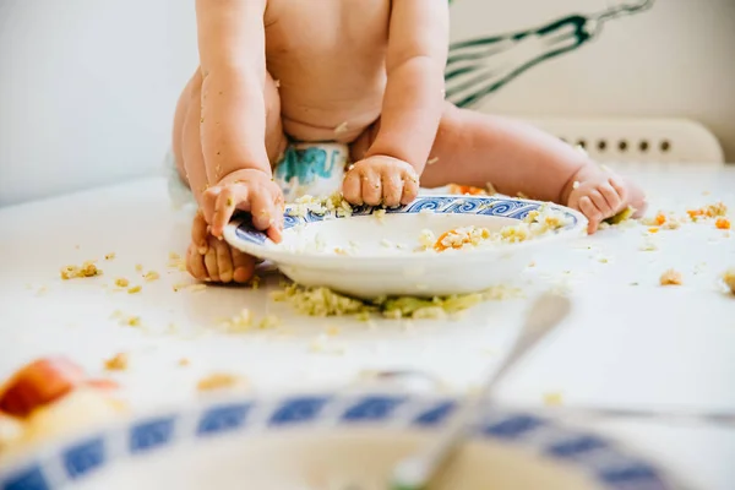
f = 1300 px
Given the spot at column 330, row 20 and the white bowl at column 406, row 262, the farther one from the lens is the spot at column 330, row 20.
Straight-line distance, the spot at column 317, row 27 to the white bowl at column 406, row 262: 41.8 cm.
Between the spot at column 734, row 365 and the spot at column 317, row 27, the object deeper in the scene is the spot at column 317, row 27.
